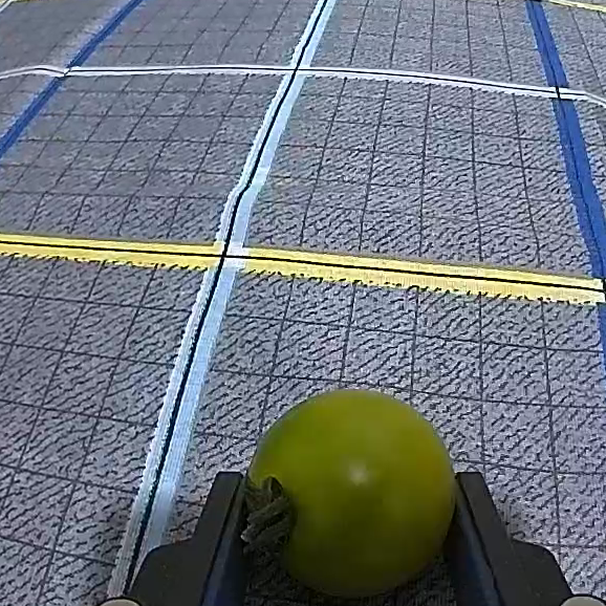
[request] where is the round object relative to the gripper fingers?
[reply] Between the two fingers
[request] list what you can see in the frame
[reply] A round green fruit, two dark gripper fingers, and a grey surface with a thin dark grid and blue, white and yellow strips.
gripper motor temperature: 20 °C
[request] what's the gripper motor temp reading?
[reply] 20 °C
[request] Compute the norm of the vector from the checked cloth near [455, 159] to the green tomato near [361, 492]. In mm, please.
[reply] Roughly 135 mm.
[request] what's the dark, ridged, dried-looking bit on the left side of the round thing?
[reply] Stem
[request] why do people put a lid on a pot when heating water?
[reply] The lid traps heat and steam, so the water boils faster and uses less energy.
